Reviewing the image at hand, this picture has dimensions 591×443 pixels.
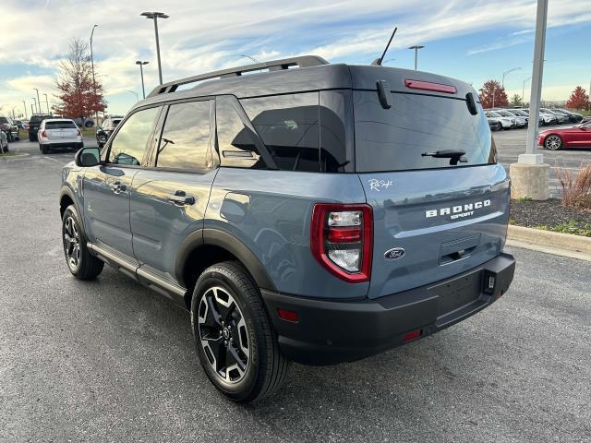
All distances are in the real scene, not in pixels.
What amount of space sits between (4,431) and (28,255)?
13.0 ft

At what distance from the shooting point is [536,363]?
127 inches

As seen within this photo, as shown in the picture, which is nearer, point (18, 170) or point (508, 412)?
point (508, 412)

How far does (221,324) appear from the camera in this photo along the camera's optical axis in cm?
284

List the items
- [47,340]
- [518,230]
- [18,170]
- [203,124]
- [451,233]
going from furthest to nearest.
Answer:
[18,170] → [518,230] → [47,340] → [203,124] → [451,233]

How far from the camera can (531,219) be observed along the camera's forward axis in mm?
6836

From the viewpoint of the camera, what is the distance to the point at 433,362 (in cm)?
326

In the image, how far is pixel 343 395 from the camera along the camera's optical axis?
288 centimetres

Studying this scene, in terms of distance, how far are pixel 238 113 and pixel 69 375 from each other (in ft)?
6.75

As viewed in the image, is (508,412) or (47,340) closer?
(508,412)

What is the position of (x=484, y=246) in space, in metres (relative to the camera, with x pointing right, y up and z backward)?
(1.18, -0.16, -2.93)

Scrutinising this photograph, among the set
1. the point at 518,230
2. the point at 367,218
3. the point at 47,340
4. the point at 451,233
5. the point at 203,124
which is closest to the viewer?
the point at 367,218

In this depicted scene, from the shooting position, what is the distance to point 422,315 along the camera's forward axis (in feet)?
7.97

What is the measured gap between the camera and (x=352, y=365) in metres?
3.23

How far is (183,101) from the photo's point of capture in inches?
132

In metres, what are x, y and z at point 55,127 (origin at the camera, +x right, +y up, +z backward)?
(-12.10, 4.73, -23.73)

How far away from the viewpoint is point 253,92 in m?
2.75

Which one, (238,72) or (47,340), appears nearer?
(238,72)

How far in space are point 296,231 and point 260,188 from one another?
0.37m

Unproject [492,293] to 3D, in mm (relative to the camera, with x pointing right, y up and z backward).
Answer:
(1212, -446, -2889)

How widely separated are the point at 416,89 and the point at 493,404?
189 centimetres

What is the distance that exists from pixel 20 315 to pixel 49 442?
2030 millimetres

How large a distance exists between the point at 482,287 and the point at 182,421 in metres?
1.94
